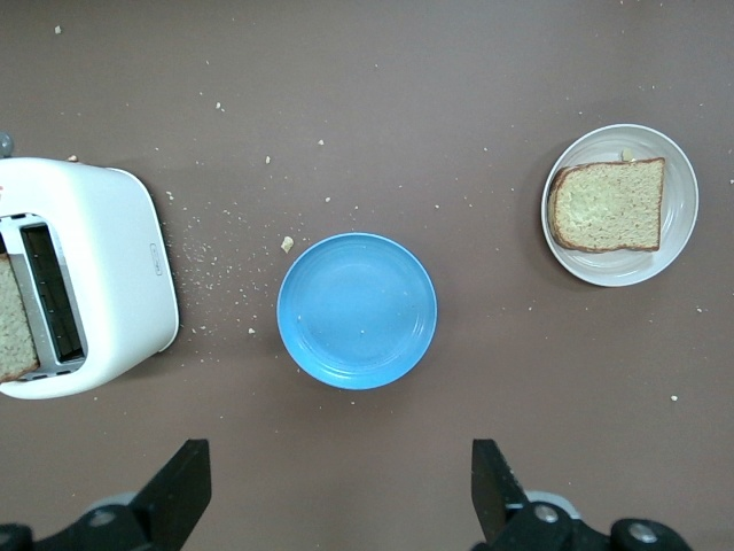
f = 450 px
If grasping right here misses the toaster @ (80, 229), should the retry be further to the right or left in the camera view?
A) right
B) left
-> B
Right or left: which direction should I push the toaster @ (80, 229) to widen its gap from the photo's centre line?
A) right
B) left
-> B
